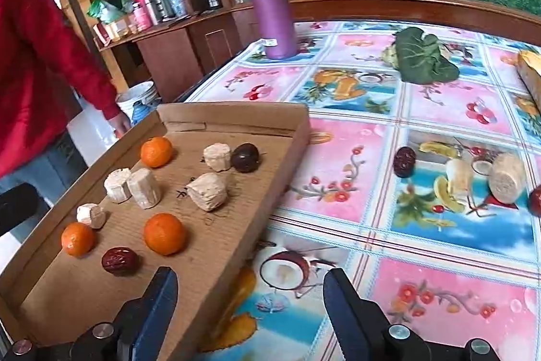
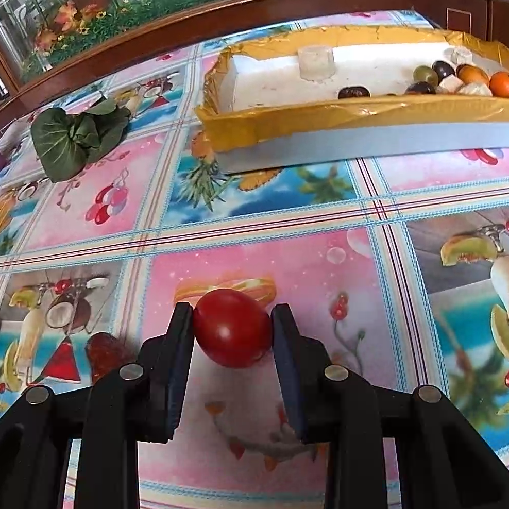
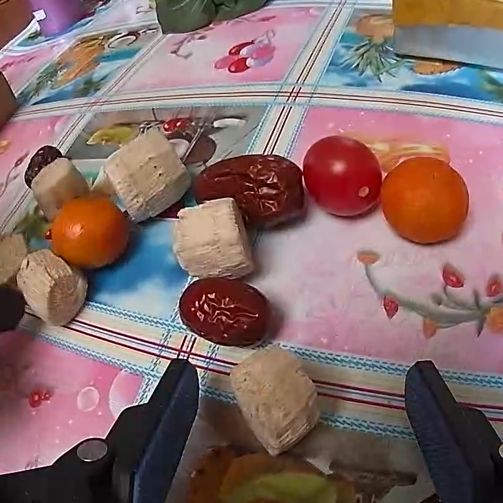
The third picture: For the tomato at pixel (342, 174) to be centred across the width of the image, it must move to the left.
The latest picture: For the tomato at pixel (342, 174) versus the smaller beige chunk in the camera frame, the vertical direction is up.
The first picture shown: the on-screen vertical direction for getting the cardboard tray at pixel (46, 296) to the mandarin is up
